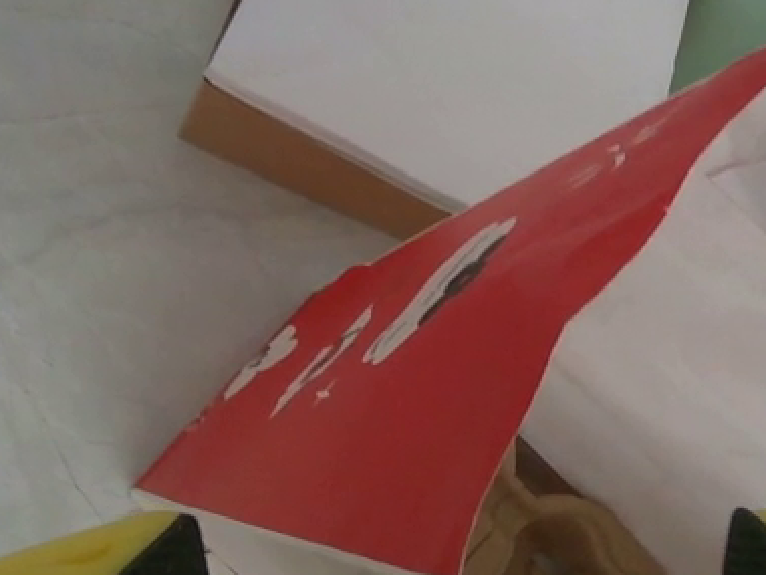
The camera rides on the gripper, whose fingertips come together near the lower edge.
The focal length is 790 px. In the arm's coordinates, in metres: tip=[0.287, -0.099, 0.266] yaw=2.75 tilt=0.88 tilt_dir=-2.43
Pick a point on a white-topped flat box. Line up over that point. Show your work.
White-topped flat box: pixel (452, 9)
Going straight down, the gripper lands at: (155, 520)
Error right in the image ≈ 0.092 m
Error up in the image ≈ 0.211 m
Image right, in the arm's axes = (cos(yaw), sin(yaw)) = (cos(2.75), sin(2.75)) = (-0.924, 0.382)
Image up, in the arm's axes = (-sin(yaw), cos(yaw)) = (-0.382, -0.924)
Move = error right × image right + error up × image up = 0.092 × (-0.924, 0.382) + 0.211 × (-0.382, -0.924) = (-0.166, -0.160) m
New position = tip + move = (0.287, -0.099) + (-0.166, -0.160) = (0.121, -0.259) m
Length of the move = √((-0.166)² + (-0.160)²) = 0.231 m
Lined up to begin with (within 0.02 m)? 0.231 ≥ 0.02, so no
